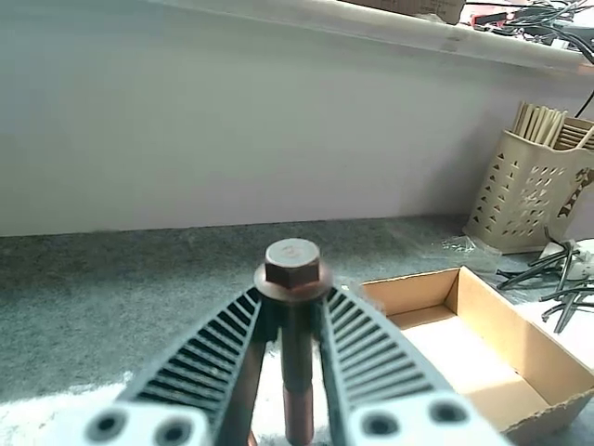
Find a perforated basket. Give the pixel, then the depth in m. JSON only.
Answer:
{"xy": [529, 199], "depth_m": 0.520}

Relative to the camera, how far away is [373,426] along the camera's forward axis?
71mm

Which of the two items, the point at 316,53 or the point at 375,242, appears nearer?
the point at 316,53

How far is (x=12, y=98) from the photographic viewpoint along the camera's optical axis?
1.199 feet

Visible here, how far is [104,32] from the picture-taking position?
1.201 ft

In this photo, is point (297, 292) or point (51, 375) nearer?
point (297, 292)

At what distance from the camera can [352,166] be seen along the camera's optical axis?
0.54 metres

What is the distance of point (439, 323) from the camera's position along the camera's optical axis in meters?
0.41

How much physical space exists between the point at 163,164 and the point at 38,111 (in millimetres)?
120

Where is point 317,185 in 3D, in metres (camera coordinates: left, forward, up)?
(-0.027, 0.538, 0.048)

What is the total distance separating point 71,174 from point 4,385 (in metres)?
0.21

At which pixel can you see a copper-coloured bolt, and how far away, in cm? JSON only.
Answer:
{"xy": [292, 268], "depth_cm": 11.6}

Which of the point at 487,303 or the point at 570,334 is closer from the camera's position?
the point at 487,303

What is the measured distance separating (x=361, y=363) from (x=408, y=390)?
1.2cm

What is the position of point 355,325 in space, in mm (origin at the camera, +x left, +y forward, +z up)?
(-14, 101, -25)

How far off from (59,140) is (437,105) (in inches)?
17.20

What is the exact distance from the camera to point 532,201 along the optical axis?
0.52 m

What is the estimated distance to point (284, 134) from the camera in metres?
0.48

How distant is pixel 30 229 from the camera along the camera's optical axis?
1.398 feet
